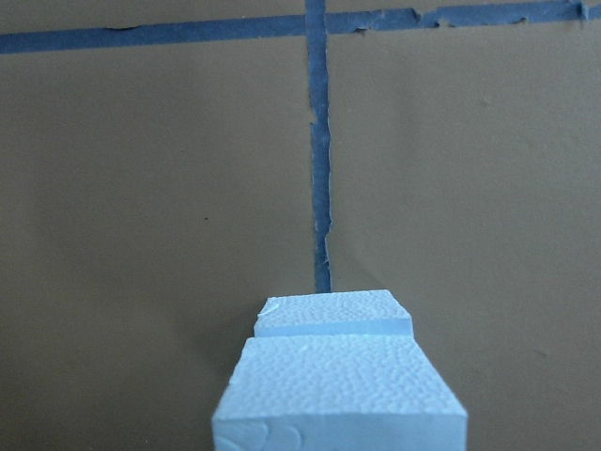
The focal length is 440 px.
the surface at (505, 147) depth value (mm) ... 213
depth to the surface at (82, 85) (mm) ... 219
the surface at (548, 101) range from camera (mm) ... 211
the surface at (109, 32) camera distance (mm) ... 217
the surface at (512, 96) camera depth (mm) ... 211
